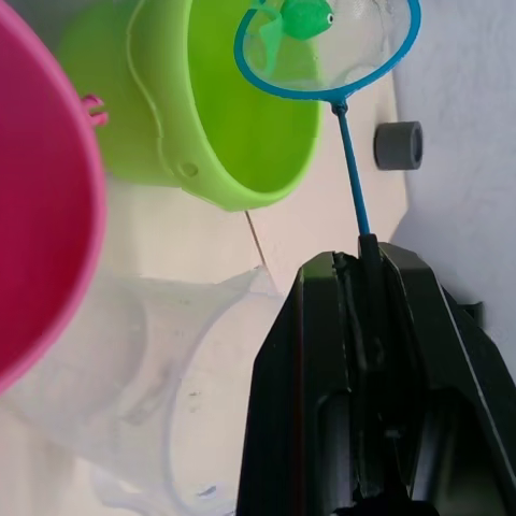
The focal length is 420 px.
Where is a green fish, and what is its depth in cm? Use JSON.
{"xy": [303, 16], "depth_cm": 16.9}
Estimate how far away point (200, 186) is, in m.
0.177
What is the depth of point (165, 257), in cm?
25.2
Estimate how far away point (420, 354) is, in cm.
5.9
